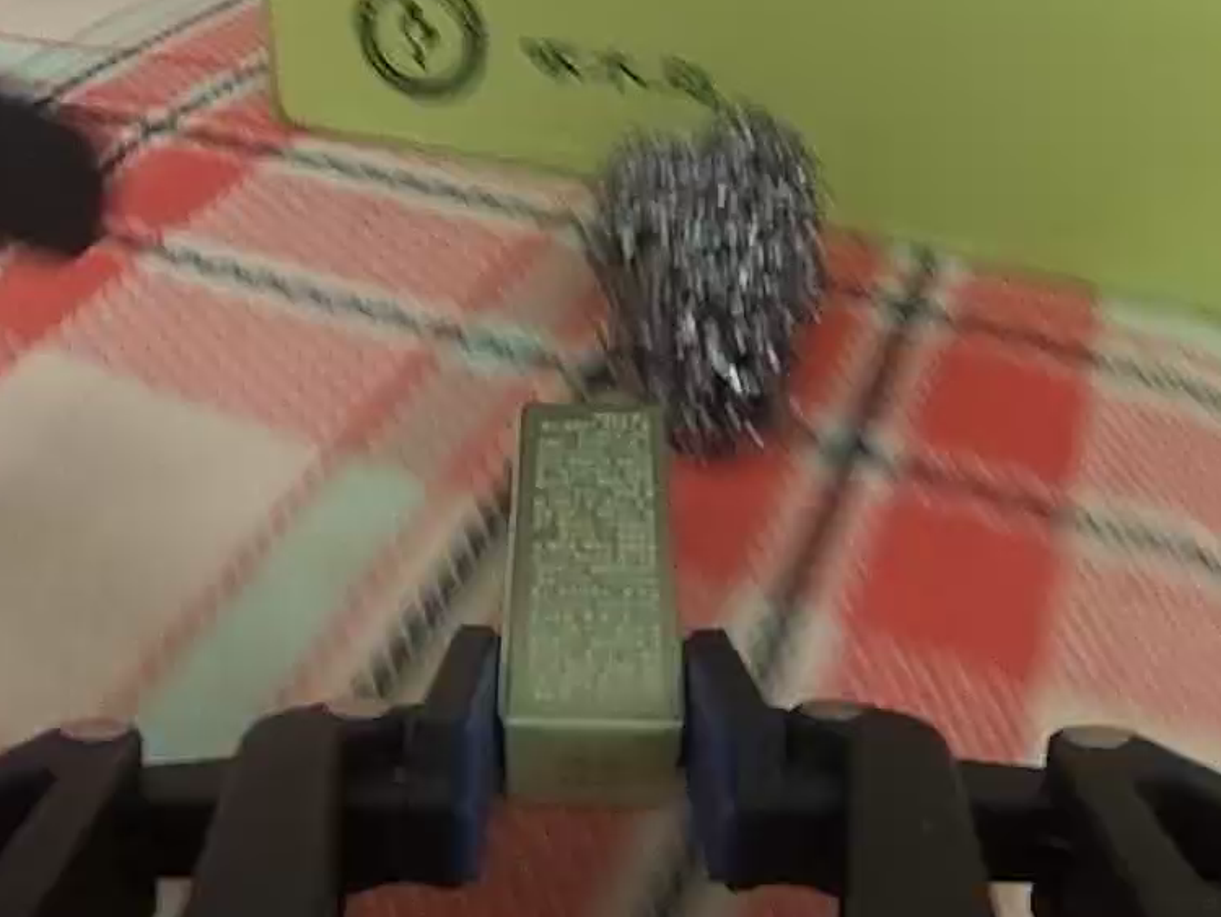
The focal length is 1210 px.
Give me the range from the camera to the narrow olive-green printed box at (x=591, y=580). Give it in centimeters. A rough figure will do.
13 cm
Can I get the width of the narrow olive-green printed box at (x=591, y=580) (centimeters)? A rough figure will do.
2 cm
